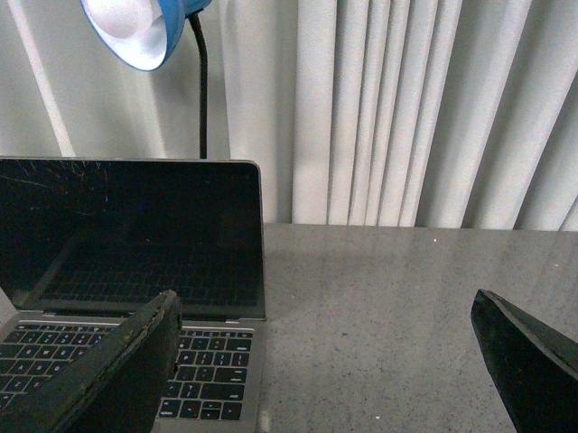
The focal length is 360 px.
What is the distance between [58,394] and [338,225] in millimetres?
587

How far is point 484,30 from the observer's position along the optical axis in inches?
18.62

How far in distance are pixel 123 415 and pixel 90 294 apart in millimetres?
399

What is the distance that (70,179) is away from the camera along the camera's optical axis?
32.4cm

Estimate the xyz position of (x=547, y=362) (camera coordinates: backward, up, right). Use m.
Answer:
(-0.074, -0.029, 0.053)

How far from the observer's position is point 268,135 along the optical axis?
559 millimetres

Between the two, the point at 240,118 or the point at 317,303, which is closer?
the point at 317,303

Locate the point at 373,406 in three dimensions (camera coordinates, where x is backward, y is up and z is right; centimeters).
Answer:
(-34.6, -18.0, 8.1)

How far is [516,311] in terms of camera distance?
0.283 ft

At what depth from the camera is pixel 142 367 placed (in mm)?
79

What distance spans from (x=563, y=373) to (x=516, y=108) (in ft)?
1.914

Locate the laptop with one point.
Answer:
(135,244)

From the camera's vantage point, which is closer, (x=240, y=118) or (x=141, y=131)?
(x=240, y=118)

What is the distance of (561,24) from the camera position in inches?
18.22

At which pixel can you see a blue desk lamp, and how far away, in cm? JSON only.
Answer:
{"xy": [144, 31], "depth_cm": 34.9}

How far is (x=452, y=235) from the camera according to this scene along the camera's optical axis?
608 mm

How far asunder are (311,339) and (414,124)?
0.337 meters

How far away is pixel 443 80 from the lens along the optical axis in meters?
0.490
